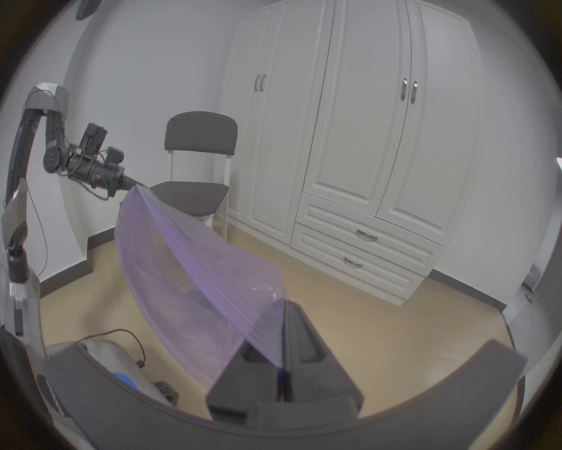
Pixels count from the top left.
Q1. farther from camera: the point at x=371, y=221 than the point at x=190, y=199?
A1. yes

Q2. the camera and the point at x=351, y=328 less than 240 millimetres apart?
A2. no

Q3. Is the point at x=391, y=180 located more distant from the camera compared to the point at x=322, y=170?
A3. no

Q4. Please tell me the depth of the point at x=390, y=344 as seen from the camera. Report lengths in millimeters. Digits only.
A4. 500

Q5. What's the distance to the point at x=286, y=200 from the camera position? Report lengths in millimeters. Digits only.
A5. 895

